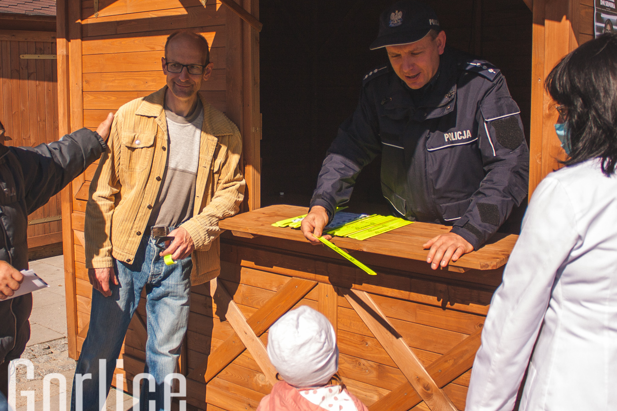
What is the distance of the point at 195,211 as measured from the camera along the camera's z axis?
341 cm

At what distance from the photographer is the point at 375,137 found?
3.33m

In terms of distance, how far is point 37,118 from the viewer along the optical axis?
808cm

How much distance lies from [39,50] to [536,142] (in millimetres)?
7183

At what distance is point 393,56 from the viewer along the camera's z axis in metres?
2.99

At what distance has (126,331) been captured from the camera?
3.67 m

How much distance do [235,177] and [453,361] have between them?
1510 mm

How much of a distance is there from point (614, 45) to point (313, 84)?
639 centimetres

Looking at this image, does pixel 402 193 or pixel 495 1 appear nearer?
pixel 402 193

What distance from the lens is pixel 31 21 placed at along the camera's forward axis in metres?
7.88

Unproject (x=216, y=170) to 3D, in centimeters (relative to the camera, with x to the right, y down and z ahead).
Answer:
(-52, -20, 349)

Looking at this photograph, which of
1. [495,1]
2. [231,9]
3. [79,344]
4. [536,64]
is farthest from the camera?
[495,1]

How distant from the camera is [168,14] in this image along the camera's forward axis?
386cm

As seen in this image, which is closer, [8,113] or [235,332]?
[235,332]

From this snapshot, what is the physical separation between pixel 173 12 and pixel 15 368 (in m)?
3.04

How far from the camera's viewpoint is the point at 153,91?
3856 mm

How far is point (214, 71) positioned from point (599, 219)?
8.43 feet

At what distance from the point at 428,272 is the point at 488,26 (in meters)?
4.96

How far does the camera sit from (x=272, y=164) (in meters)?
7.70

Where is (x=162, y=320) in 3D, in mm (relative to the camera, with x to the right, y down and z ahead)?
(-793, 619, 3360)

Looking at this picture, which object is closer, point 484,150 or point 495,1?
point 484,150

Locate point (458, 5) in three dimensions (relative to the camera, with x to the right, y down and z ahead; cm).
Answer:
(172, -232, 725)

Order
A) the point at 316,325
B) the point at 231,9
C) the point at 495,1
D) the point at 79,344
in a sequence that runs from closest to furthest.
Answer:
the point at 316,325 → the point at 231,9 → the point at 79,344 → the point at 495,1
